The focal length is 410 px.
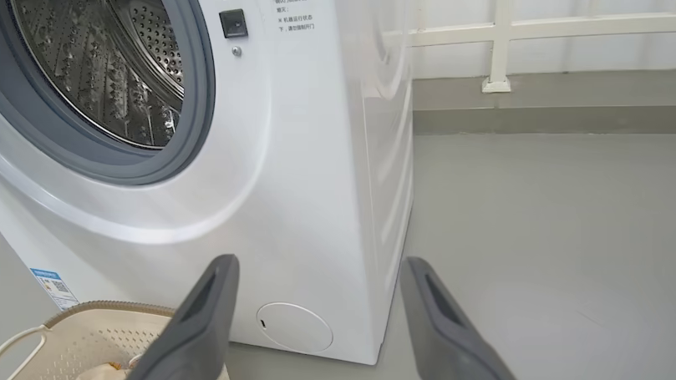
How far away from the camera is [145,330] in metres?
0.514

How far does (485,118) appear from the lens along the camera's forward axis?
989 millimetres

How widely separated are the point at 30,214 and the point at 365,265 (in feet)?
1.484

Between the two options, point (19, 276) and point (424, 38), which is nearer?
point (19, 276)

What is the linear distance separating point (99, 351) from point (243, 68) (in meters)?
0.448

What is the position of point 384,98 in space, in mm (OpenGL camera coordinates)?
(50, 98, -456)

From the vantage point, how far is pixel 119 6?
0.627 meters

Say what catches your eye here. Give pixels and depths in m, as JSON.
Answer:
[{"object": "basket", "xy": [107, 310], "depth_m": 0.517}, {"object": "white railing", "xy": [610, 26], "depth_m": 0.921}, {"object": "machine", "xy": [309, 151], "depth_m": 0.356}]

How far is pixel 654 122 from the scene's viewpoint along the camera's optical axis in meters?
0.908

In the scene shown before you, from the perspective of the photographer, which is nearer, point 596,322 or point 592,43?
point 596,322

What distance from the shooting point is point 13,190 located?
498 millimetres

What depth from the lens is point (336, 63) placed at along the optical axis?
12.16 inches

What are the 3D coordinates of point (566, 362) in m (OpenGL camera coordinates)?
(0.278, -0.211, -0.517)

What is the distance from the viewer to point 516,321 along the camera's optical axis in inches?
22.64

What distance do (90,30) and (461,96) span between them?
0.808 m

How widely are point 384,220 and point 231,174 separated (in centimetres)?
19.5

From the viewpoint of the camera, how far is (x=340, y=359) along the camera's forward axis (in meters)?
0.533

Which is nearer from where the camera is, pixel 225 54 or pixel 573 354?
pixel 225 54
